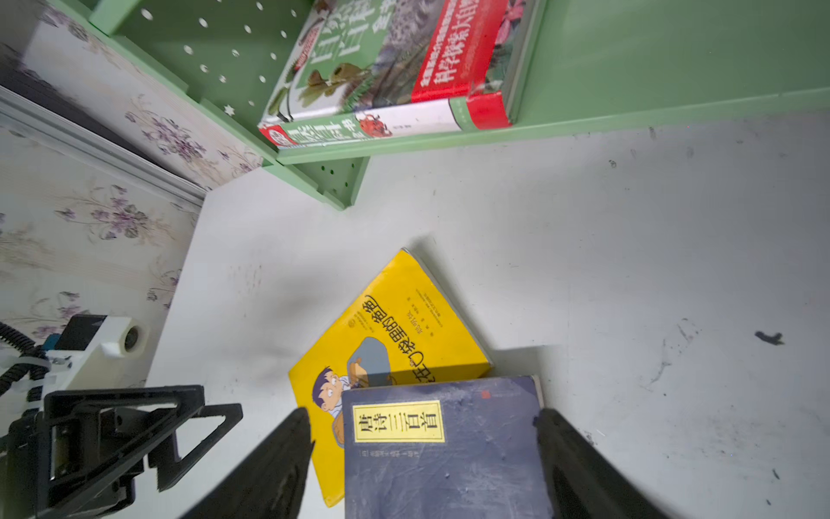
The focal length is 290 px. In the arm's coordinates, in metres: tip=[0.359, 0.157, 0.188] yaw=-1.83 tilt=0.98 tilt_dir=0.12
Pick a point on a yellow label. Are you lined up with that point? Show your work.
Yellow label: at (407, 422)
Where the gripper would land if lowered vertically: (519, 410)
Gap right in the image ~ -0.096 m
Gap up in the image ~ -0.012 m
Image right, in the arm's axes = (cos(yaw), sin(yaw)) = (cos(-1.83), sin(-1.83)) = (-0.256, -0.967)
Image up, in the arm's axes = (-sin(yaw), cos(yaw)) = (0.967, -0.256)
Move = gap right * image right + gap up * image up = -0.096 * (-0.256, -0.967) + (-0.012) * (0.967, -0.256) = (0.013, 0.096) m
Goal = tip + move = (0.359, 0.157) + (0.013, 0.096) = (0.372, 0.253) m
Length of the move = sqrt(0.013**2 + 0.096**2) = 0.097 m
Lined up (within 0.02 m)? 0.097 >= 0.02, so no
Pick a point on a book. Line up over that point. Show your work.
Book: at (442, 451)
Where the gripper would land if lowered vertically: (519, 410)
Gap right in the image ~ -0.066 m
Gap up in the image ~ -0.030 m
Image right, in the arm's axes = (cos(yaw), sin(yaw)) = (cos(-1.83), sin(-1.83)) = (-0.256, -0.967)
Image up, in the arm's axes = (-sin(yaw), cos(yaw)) = (0.967, -0.256)
Move = gap right * image right + gap up * image up = -0.066 * (-0.256, -0.967) + (-0.030) * (0.967, -0.256) = (-0.012, 0.072) m
Goal = tip + move = (0.359, 0.157) + (-0.012, 0.072) = (0.347, 0.229) m
Length of the move = sqrt((-0.012)**2 + 0.072**2) = 0.073 m
Lined up already (within 0.02 m)? 0.073 >= 0.02, so no
